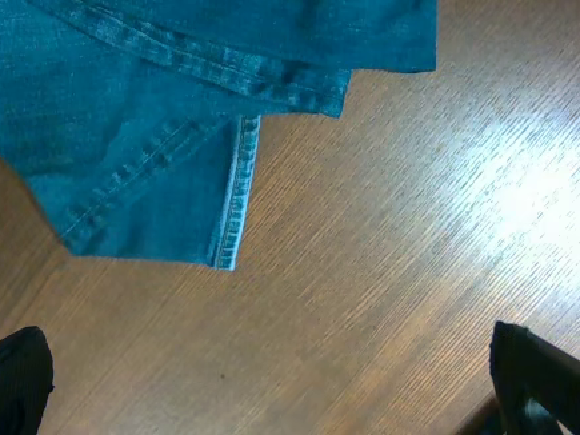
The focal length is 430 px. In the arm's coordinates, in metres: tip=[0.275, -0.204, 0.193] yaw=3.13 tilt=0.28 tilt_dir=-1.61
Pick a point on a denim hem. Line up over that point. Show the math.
Denim hem: at (235, 212)
Where the gripper would land: (255, 200)
Offset right in the picture ≈ -0.013 m
Offset up in the picture ≈ -0.007 m
Picture right, in the arm's axes = (cos(yaw), sin(yaw)) = (cos(3.13), sin(3.13)) = (-1.000, 0.012)
Picture up, in the arm's axes = (-sin(yaw), cos(yaw)) = (-0.012, -1.000)
Move = offset right * picture right + offset up * picture up = -0.013 * (-1.000, 0.012) + (-0.007) * (-0.012, -1.000) = (0.013, 0.007) m
Goal = tip + move = (0.275, -0.204) + (0.013, 0.007) = (0.288, -0.197) m
Distance to move = sqrt(0.013^2 + 0.007^2) = 0.015 m
Lined up already (within 0.02 m)? 0.015 < 0.02, so yes
